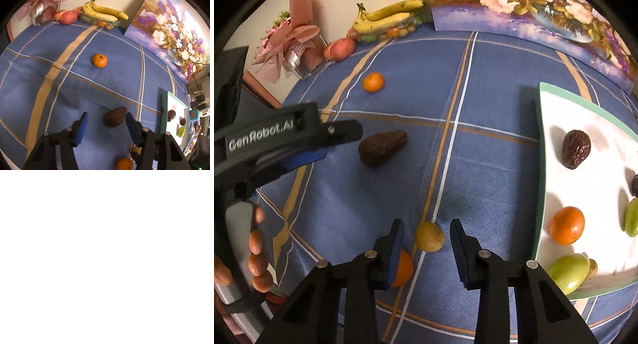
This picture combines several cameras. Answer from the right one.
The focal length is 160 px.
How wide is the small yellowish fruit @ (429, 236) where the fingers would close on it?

2.5 cm

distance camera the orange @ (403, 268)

11.9 cm

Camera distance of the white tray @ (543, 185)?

11.1 cm

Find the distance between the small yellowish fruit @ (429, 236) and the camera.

12.6 cm

